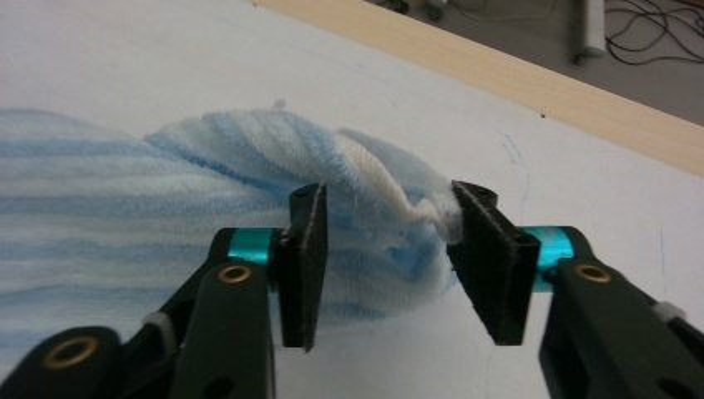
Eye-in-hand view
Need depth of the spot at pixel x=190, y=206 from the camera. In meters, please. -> Roughly 0.148 m.
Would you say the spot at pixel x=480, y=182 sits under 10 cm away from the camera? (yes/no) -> no
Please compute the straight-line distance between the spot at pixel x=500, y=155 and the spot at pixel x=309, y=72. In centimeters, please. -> About 12.1 cm.
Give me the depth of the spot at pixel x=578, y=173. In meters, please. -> It's about 0.198 m away.
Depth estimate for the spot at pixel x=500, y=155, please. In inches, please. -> Its depth is about 7.8 in.
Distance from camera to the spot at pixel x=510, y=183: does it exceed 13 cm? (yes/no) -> yes
